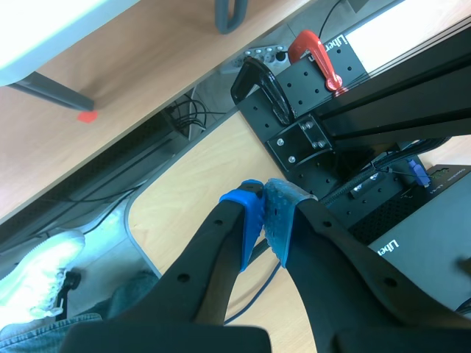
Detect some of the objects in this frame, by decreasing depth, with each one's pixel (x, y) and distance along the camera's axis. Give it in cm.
1. white power strip: [272, 56], 113.0 cm
2. white shoe: [29, 293], 65.3 cm
3. red clamp: [307, 43], 41.3 cm
4. white plastic stool: [32, 32], 20.3 cm

